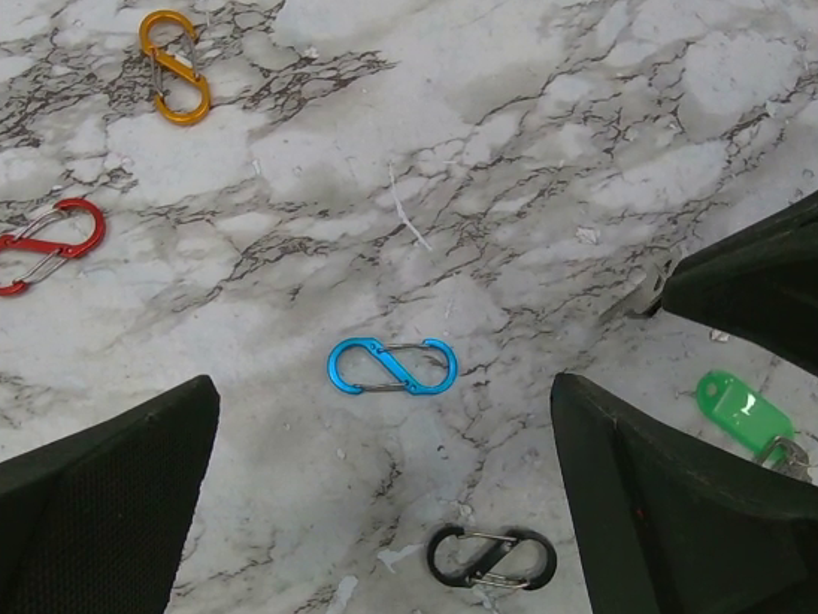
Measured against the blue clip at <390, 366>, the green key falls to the right in the image.
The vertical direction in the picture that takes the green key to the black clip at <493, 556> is down.
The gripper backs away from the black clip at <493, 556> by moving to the left.
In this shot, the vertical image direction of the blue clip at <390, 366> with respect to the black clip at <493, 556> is up.
